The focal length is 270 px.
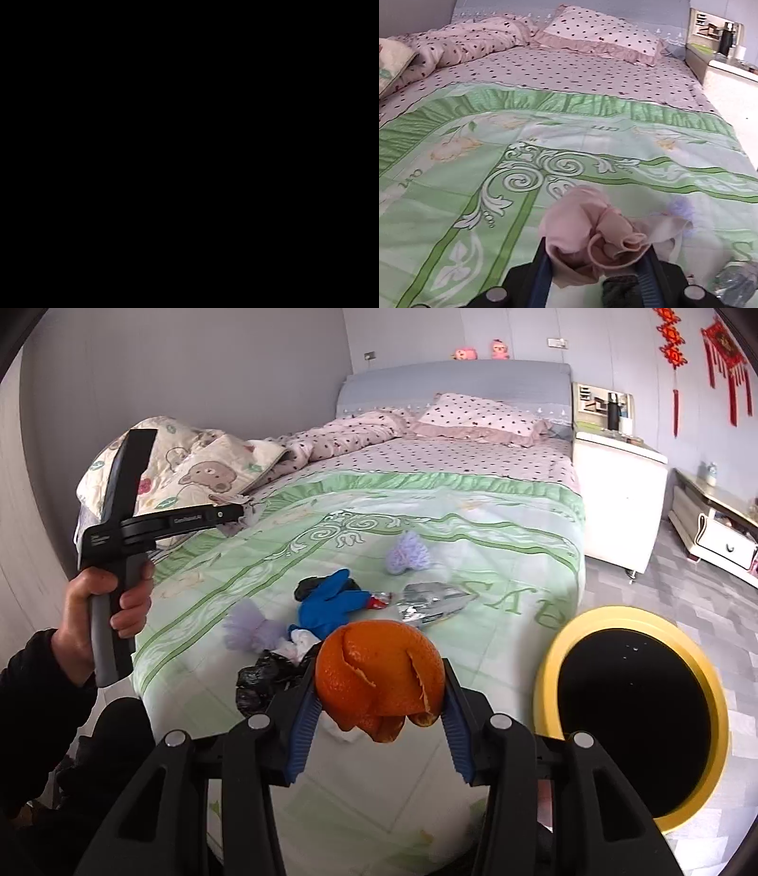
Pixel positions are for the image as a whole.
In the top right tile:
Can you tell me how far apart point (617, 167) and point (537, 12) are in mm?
1821

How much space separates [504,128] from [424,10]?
1.915 metres

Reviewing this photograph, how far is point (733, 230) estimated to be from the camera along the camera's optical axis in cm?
34.7

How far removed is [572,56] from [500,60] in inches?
17.70

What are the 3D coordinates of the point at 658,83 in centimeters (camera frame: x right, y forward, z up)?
(39.0, 110.2, 31.8)

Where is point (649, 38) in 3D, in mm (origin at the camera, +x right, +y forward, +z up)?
(494, 1525, 742)

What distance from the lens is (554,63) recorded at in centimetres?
129.7

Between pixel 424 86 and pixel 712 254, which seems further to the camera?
pixel 424 86

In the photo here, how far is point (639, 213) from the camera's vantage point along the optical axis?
1.278 feet

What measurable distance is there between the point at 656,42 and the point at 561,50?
23.61 inches

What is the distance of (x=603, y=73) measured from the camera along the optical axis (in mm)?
1213

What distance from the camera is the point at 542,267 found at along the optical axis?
0.095m

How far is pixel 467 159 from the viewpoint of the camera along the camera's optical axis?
498 mm

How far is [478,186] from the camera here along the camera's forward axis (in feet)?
1.409

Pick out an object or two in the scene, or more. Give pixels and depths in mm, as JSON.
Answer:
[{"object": "crumpled pink cloth", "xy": [593, 234], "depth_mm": 108}, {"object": "green bedspread", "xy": [420, 186], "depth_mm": 411}, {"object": "dotted pillow", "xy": [601, 30], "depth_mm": 1572}, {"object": "white bedside cabinet", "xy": [740, 90], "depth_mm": 1091}]

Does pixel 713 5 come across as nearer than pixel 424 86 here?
No

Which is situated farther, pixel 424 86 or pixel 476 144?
pixel 424 86

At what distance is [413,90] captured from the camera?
33.16 inches
